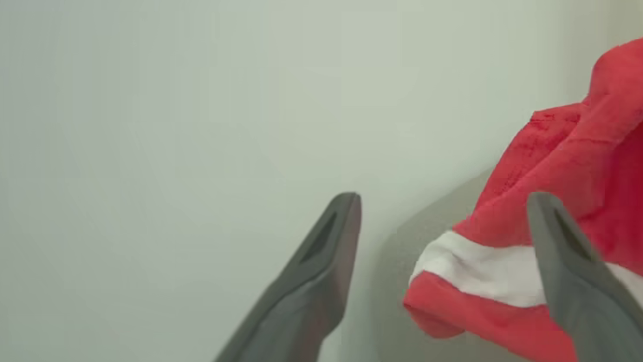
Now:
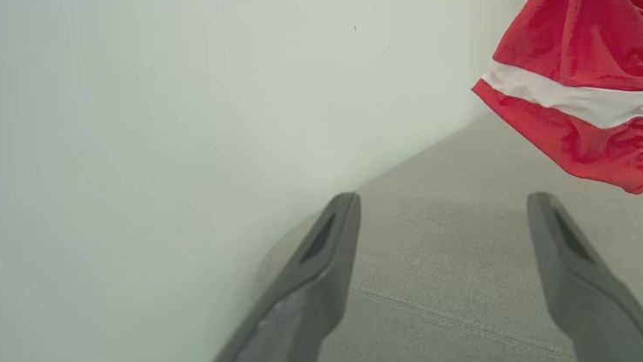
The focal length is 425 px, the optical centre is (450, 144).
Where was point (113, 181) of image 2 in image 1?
[269, 184]
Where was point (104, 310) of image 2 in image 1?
[263, 285]
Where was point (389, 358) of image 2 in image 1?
[489, 340]
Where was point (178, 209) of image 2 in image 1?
[315, 205]
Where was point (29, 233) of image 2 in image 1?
[213, 224]
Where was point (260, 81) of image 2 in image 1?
[376, 96]
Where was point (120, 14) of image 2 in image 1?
[271, 52]
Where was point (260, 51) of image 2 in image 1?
[376, 71]
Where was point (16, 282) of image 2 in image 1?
[205, 261]
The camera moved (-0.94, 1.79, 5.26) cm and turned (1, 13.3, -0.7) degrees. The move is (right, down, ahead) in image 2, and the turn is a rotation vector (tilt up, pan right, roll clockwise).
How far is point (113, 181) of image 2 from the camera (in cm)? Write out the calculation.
Same point in image 1: (269, 184)
Lens distortion: too large to triangulate
Depth by eye: about 40.6 cm
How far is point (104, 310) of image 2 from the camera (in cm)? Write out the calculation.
Same point in image 1: (263, 285)
Lens distortion: too large to triangulate
Depth by eye: about 41.8 cm
